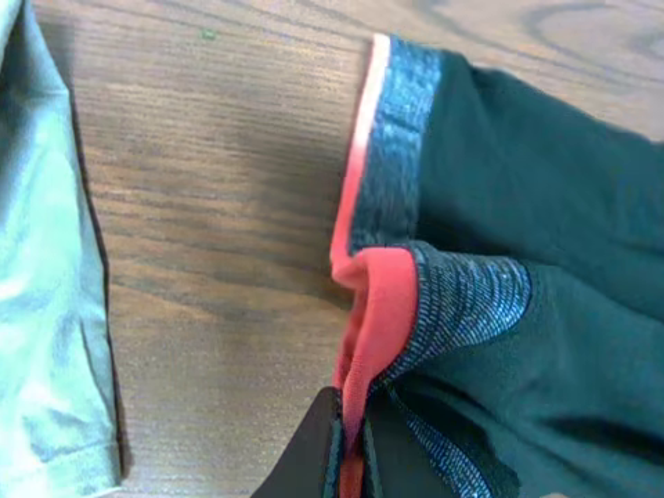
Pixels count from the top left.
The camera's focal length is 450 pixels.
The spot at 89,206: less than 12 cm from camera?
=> no
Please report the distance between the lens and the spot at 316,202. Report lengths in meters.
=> 0.272 m
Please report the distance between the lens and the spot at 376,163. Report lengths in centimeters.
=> 27.9 cm
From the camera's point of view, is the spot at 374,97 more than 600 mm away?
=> no
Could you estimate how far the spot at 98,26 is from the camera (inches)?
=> 11.3 in
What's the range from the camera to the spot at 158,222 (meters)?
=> 0.250 m
